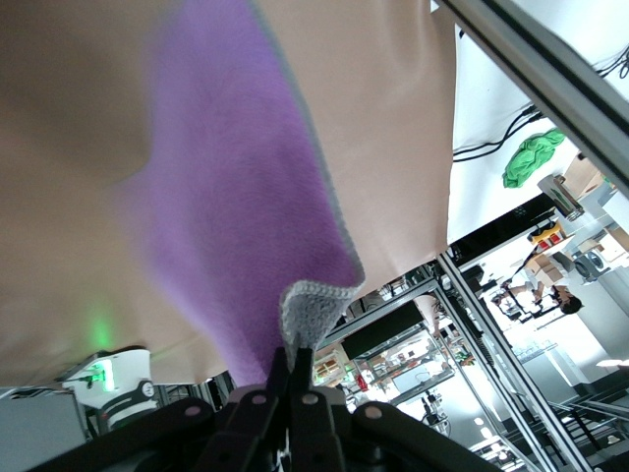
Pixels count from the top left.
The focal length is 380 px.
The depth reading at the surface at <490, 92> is 74.8 cm.
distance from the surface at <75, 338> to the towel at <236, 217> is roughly 80.4 cm
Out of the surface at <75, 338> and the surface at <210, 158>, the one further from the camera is the surface at <75, 338>.
